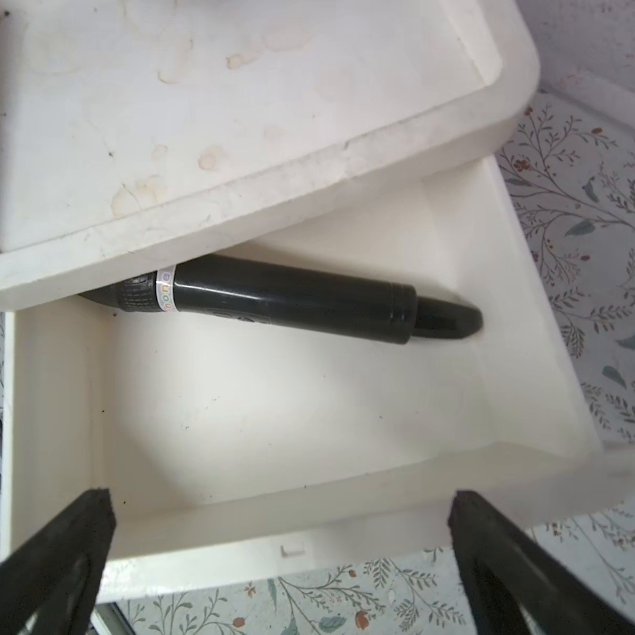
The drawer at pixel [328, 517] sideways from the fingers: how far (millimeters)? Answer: right: 18
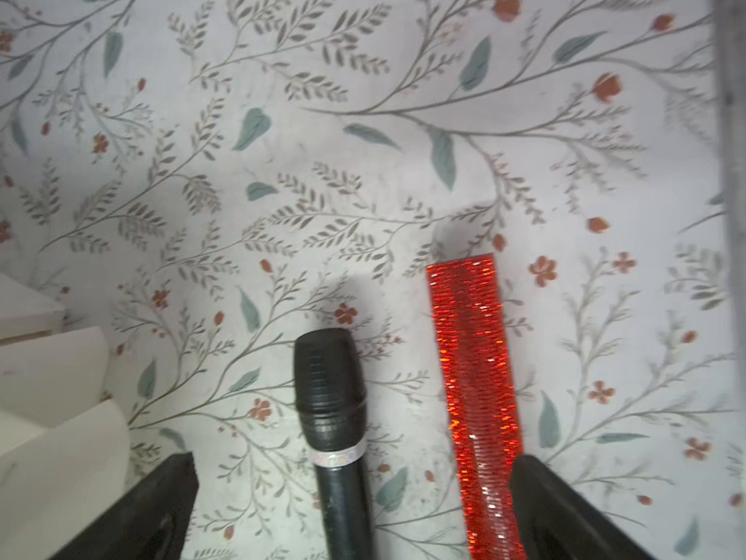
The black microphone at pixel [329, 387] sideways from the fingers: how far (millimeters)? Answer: left: 15
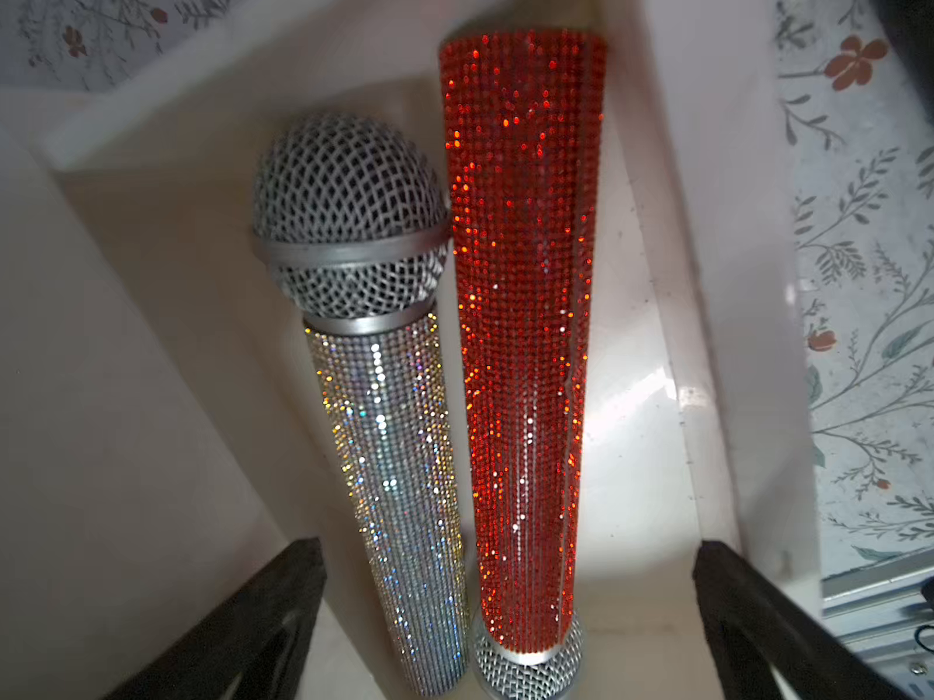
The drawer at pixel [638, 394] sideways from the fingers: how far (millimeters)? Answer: right: 50
